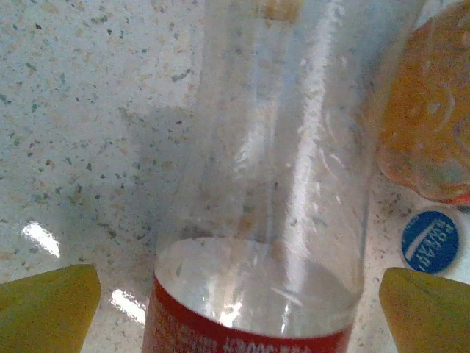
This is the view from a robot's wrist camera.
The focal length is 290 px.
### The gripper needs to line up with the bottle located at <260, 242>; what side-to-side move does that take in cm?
Roughly 0.9 centimetres right for the bottle located at <260, 242>.

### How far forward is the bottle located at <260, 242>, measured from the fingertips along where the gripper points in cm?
3.0 centimetres in the pointing direction.

